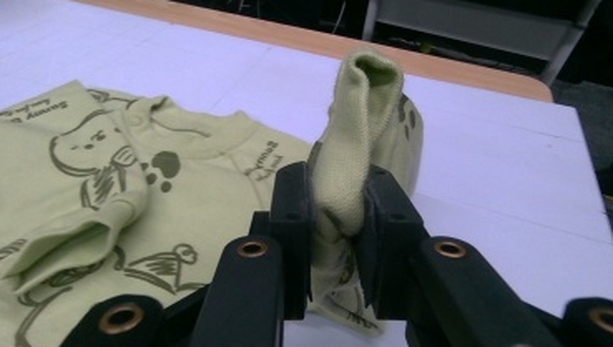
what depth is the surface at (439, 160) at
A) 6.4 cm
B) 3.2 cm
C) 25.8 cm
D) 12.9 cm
C)
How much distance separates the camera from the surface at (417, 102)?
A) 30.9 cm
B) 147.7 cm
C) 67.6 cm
A)
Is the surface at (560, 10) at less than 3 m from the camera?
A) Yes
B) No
A)
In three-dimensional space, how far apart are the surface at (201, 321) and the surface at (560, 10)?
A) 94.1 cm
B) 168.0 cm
B)
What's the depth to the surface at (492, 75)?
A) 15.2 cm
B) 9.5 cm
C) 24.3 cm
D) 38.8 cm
D)
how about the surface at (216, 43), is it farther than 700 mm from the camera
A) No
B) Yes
A)
